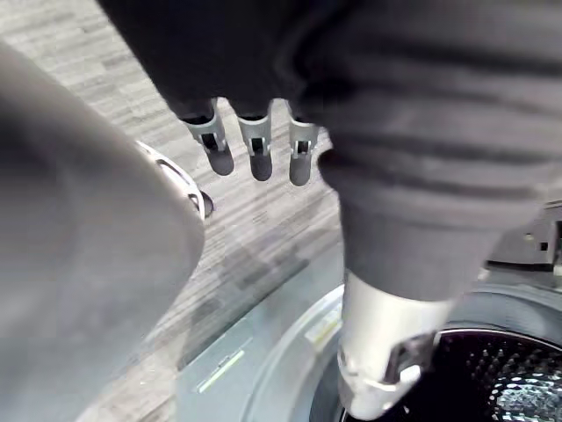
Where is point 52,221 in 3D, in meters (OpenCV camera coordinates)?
(-0.082, 0.001, 0.093)

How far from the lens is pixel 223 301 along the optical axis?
58.8cm

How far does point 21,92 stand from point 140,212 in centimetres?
5.9

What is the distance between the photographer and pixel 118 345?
0.14 m

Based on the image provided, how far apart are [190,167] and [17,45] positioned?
1.171 ft

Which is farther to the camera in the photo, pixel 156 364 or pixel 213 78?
pixel 156 364

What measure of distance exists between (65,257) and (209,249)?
1.598ft

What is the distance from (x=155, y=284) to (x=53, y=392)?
5.8 centimetres

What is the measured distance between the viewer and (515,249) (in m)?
0.31

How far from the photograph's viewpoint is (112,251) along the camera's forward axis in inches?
4.61

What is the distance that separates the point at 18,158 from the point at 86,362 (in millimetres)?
94

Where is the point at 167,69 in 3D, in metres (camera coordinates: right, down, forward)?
(-0.030, -0.037, 0.067)

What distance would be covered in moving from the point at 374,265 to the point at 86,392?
160mm

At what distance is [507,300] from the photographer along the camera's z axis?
322mm

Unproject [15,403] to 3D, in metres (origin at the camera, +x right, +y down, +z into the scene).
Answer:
(-0.103, 0.070, 0.098)

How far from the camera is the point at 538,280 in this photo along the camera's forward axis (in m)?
0.30

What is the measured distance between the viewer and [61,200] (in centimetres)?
9.6

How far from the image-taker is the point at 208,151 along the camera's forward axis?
0.531 ft

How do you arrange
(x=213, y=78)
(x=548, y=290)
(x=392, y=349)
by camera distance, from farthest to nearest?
(x=548, y=290), (x=392, y=349), (x=213, y=78)

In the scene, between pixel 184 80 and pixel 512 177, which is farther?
pixel 184 80

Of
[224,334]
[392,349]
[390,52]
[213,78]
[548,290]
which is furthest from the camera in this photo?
[224,334]

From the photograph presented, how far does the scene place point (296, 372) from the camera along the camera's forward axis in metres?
0.33
